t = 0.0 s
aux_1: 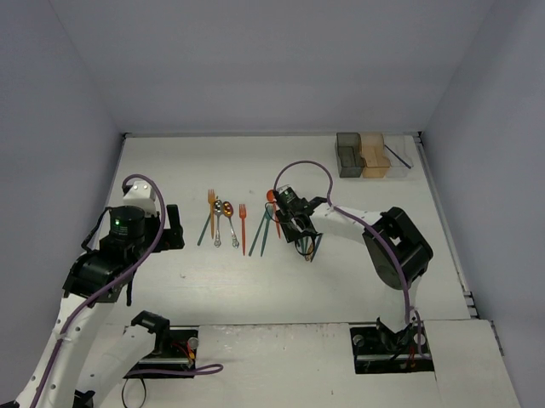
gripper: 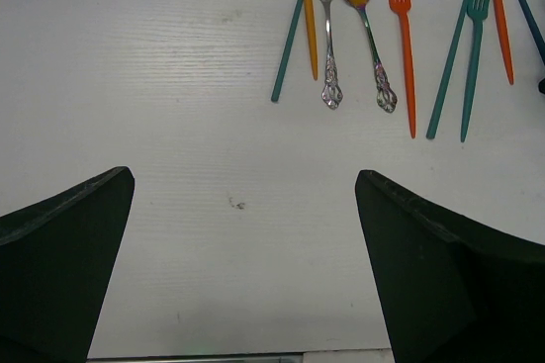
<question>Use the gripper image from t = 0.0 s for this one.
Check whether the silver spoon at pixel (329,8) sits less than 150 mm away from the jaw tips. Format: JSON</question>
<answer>{"estimate": false}</answer>
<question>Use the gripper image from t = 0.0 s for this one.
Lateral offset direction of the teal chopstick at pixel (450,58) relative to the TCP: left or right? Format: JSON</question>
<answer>{"estimate": "right"}</answer>
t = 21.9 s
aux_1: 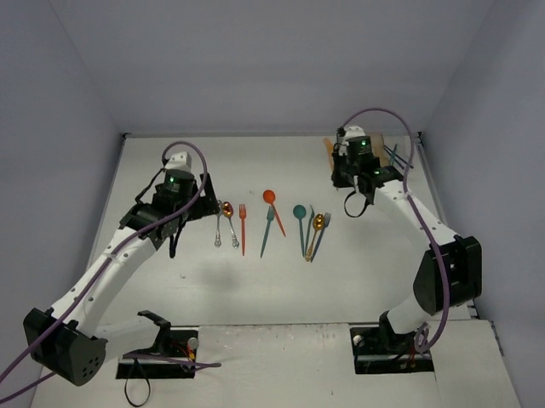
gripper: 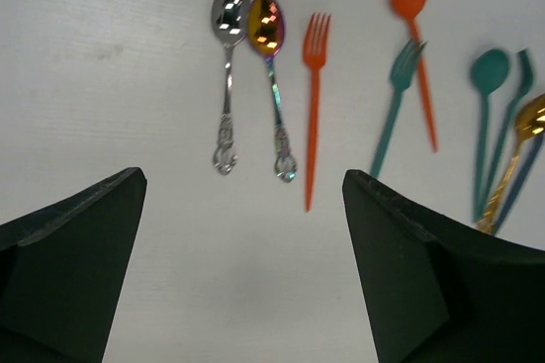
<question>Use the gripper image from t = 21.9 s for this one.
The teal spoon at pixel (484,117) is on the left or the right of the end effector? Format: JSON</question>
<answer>{"estimate": "right"}</answer>
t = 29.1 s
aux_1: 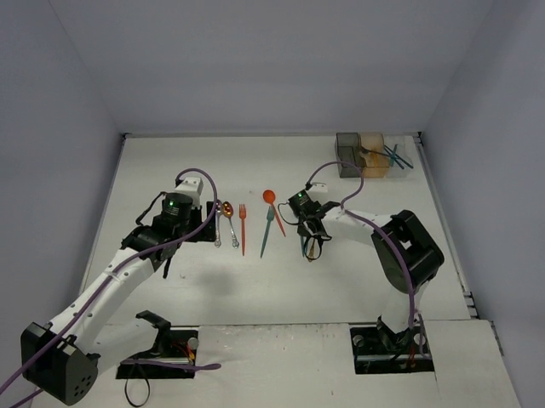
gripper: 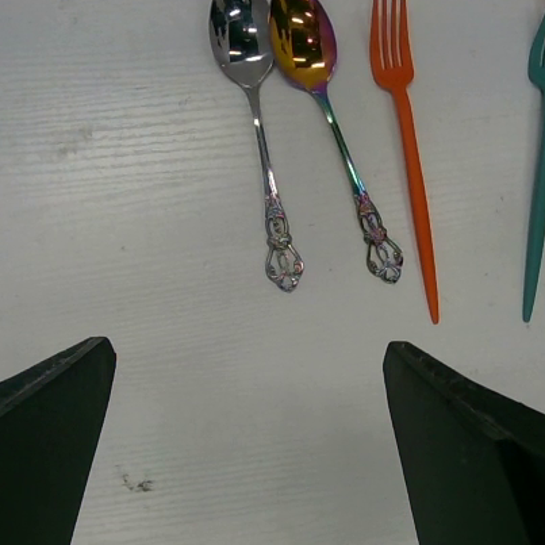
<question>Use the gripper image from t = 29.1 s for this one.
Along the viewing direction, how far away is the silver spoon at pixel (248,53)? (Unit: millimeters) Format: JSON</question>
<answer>{"estimate_mm": 267}</answer>
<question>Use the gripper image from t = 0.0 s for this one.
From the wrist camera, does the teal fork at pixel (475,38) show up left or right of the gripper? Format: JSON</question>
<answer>{"estimate": "right"}</answer>
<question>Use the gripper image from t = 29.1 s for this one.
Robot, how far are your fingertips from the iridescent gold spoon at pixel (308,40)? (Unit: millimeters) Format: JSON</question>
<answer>{"estimate_mm": 187}</answer>
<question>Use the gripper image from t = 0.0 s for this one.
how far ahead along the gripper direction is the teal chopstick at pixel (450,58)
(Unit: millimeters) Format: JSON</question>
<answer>{"estimate_mm": 232}</answer>
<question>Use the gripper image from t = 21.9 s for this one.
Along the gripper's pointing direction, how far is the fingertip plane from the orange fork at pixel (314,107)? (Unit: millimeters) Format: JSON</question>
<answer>{"estimate_mm": 158}</answer>
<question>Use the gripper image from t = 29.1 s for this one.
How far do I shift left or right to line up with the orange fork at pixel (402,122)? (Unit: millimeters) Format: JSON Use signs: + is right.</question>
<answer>{"right_mm": 78}</answer>
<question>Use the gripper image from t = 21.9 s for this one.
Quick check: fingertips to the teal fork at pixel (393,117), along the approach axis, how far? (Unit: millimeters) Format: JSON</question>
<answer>{"estimate_mm": 163}</answer>
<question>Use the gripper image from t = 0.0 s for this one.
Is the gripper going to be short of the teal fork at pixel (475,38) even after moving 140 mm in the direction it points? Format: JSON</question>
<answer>{"estimate": true}</answer>
